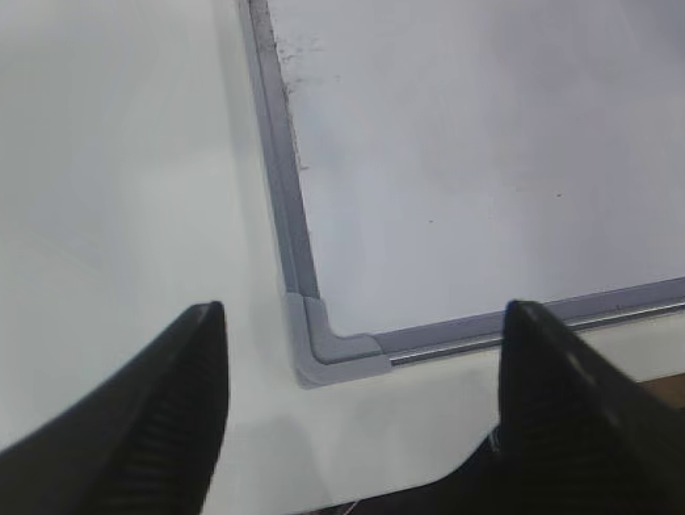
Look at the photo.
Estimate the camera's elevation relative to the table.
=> The lens's height over the table is 349 millimeters.
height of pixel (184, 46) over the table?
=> Relative to the table, the height of pixel (184, 46) is 0 millimeters.
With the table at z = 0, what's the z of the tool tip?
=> To bring its tips level with the table, the hand must descend 225 millimeters.
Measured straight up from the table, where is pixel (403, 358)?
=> Relative to the table, the height of pixel (403, 358) is 15 millimeters.
